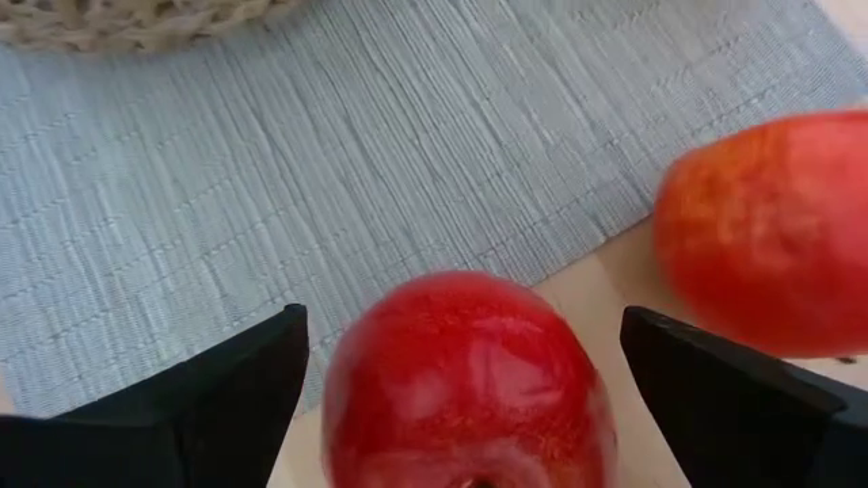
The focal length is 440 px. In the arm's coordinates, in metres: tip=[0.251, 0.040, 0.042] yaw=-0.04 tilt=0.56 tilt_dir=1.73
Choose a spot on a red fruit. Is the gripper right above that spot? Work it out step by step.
Red fruit: at (461, 380)
Spot straight below the gripper: (473, 321)
Offset right in the picture ≈ -0.002 m
Offset up in the picture ≈ -0.011 m
Picture right, in the arm's axes = (cos(yaw), sin(yaw)) = (cos(-0.04), sin(-0.04)) = (0.999, -0.040)
Picture up, in the arm's axes = (-sin(yaw), cos(yaw)) = (0.040, 0.999)
Move = offset right × picture right + offset up × picture up = -0.002 × (0.999, -0.040) + (-0.011) × (0.040, 0.999) = (-0.002, -0.011) m
Target = tip + move = (0.251, 0.040) + (-0.002, -0.011) = (0.249, 0.029) m
Distance to move = √((-0.002)² + (-0.011)²) = 0.011 m
Lined up (within 0.02 m)? 0.011 < 0.02, so yes
